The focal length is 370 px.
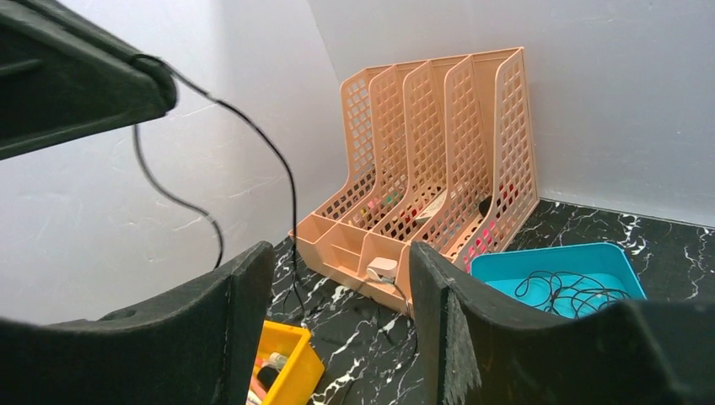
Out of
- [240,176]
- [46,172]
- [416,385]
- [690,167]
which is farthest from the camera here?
[240,176]

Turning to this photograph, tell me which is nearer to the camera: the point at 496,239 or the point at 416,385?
the point at 416,385

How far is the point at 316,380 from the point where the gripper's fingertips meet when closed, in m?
0.418

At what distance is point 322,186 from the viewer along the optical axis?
36.79 inches

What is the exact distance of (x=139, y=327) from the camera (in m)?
0.061

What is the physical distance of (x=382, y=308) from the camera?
57.6cm

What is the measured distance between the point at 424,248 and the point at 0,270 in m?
0.736

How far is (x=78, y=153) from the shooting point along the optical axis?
60.4 centimetres

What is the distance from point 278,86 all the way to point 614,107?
2.056 ft

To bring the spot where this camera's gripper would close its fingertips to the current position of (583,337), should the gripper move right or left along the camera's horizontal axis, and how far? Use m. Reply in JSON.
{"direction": "right", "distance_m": 0.034}

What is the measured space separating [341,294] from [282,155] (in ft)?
1.227

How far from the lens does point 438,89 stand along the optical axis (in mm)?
642

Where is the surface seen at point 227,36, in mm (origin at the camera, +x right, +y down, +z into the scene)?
(-258, -334, 716)

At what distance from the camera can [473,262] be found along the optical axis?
1.682 feet

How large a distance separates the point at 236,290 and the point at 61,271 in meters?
0.708

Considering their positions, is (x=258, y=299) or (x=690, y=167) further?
(x=690, y=167)

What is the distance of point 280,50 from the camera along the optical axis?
79.2cm

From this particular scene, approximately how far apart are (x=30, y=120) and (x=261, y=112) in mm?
705

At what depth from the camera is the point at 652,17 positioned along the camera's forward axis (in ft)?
1.426

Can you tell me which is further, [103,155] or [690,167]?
[103,155]

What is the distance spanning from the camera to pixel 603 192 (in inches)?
23.21

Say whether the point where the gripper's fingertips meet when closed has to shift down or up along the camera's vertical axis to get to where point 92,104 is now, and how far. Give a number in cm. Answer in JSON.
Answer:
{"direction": "up", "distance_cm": 5.0}

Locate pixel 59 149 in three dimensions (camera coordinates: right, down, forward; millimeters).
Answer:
(-485, -92, 586)

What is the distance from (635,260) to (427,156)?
34.8 cm

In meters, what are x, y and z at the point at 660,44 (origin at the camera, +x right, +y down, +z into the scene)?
(0.371, -0.198, 0.443)

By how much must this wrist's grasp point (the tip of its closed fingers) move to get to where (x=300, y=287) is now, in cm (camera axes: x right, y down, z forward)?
(-10.0, 13.4, 53.6)

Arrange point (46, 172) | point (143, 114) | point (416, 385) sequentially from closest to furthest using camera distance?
point (143, 114), point (416, 385), point (46, 172)
